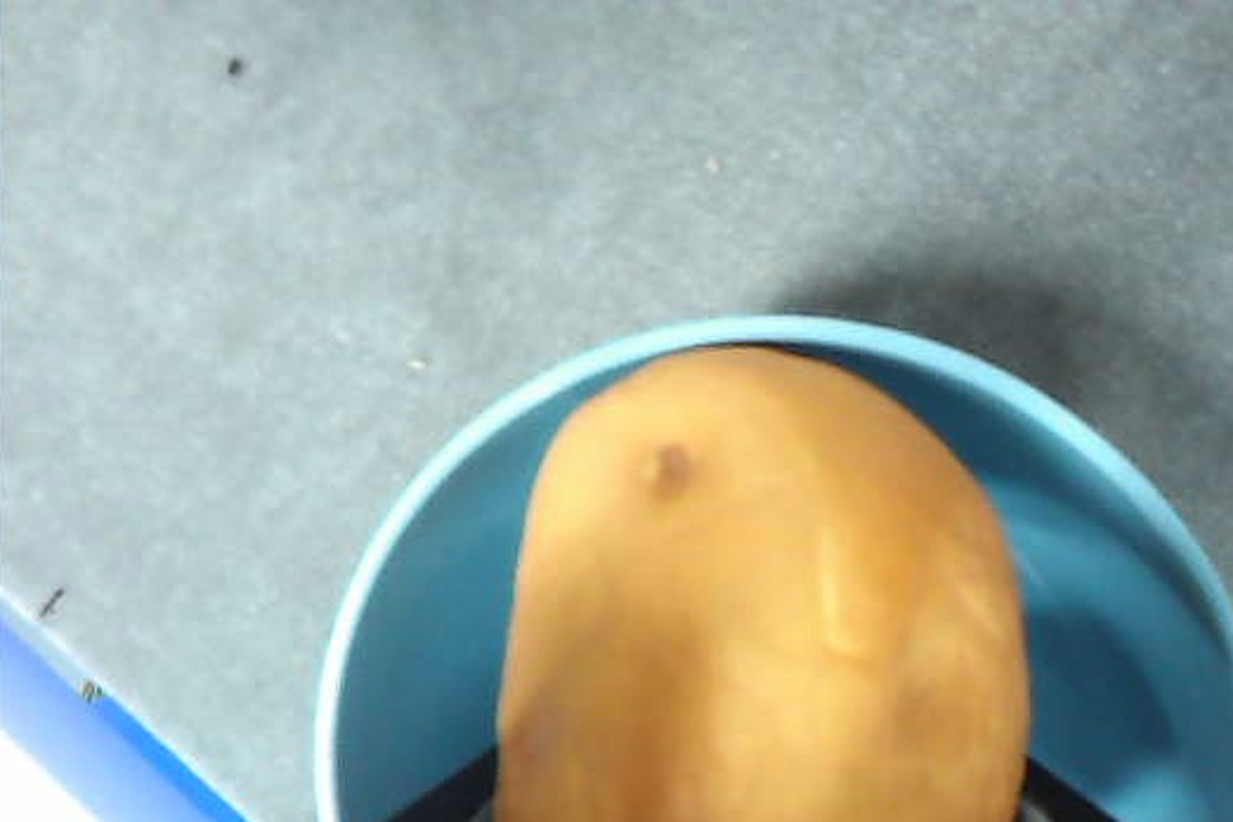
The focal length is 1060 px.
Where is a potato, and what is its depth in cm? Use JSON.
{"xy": [764, 695], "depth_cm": 8.9}
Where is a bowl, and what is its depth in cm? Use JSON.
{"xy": [1153, 723], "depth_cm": 15.7}
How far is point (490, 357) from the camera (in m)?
0.19
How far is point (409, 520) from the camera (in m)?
0.14
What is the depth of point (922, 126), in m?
0.17
